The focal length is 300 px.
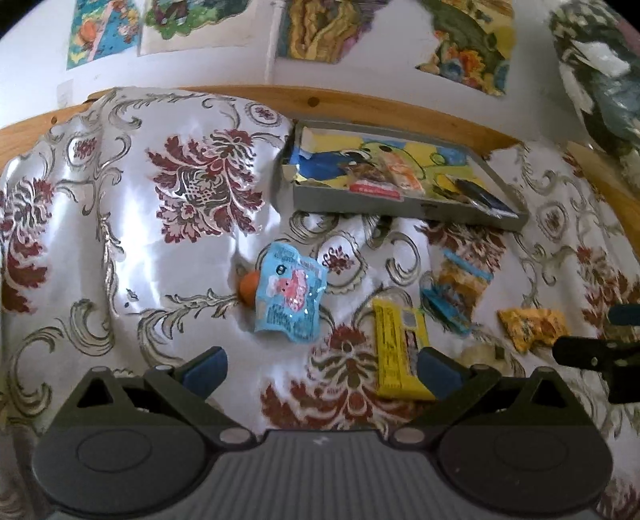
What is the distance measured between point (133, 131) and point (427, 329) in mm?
409

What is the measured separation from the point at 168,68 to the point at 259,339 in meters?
0.600

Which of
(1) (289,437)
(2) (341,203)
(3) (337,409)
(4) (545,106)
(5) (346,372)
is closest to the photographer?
(1) (289,437)

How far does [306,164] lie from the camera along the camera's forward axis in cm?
41.3

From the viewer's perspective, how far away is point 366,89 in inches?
20.39

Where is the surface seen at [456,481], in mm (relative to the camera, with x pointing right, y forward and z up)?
(25, 42, -38)

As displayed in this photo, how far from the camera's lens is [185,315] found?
228 millimetres

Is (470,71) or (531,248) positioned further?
(470,71)

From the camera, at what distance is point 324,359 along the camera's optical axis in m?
0.241

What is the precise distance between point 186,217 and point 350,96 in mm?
384

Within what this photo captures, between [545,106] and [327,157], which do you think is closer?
[327,157]

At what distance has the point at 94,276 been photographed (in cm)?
20.2

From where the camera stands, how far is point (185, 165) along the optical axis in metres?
0.300

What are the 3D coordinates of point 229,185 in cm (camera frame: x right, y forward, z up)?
(-10.8, 31.7, 10.5)

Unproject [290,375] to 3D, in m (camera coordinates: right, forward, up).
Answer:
(-0.025, 0.220, -0.075)

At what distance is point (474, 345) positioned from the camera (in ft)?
0.801

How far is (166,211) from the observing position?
0.265 m

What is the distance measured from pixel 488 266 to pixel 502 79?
52.9 cm

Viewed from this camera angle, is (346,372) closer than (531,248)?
Yes

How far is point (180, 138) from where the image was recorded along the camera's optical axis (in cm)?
30.9

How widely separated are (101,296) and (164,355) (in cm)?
9.4

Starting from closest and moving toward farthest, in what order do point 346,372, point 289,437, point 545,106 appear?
point 289,437
point 346,372
point 545,106

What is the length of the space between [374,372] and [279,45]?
593mm
